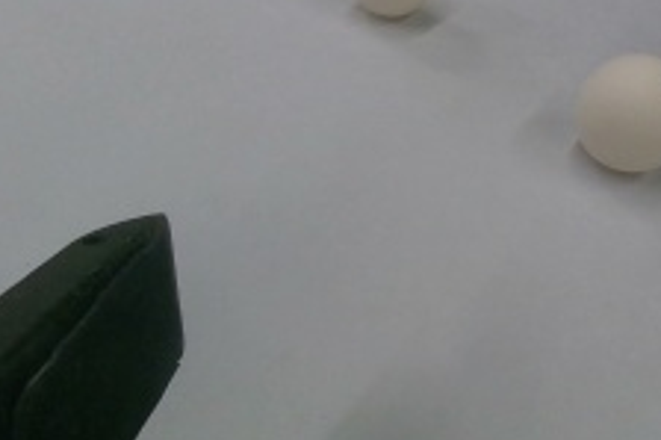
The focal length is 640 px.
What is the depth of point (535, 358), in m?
0.164
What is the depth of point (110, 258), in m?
0.068
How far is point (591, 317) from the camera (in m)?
0.176
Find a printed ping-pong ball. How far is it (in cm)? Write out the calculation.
Location: (638, 95)
Edge pixels: (637, 54), (637, 169)
Span in the image = 169 - 54 = 115 px
True span ≈ 3.7 cm
Depth = focal length × true span / span in the image = 640 × 3.7 / 115 = 20.6 cm
